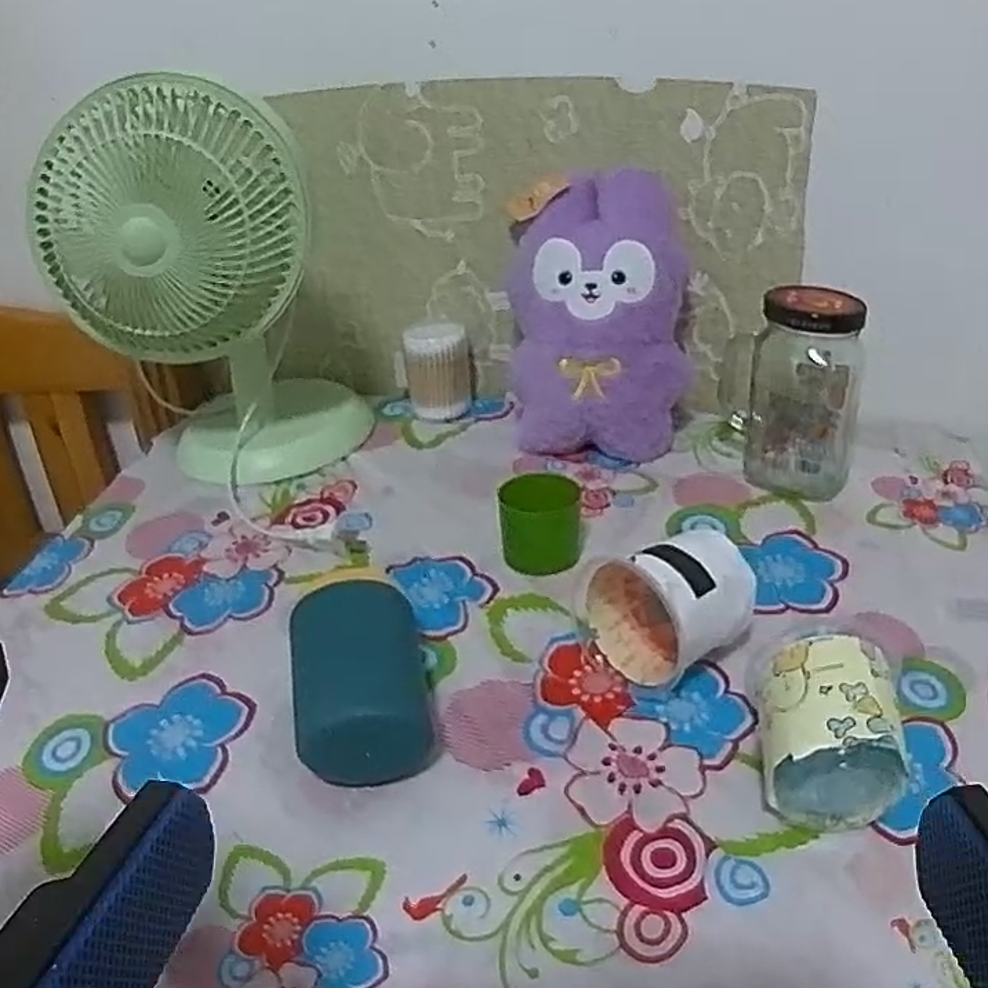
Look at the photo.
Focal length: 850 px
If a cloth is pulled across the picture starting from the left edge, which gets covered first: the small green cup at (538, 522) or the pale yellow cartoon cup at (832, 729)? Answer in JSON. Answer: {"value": "the small green cup"}
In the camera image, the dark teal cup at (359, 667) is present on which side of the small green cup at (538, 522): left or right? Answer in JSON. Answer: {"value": "left"}
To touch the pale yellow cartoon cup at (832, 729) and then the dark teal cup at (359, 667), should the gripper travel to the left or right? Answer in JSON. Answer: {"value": "left"}
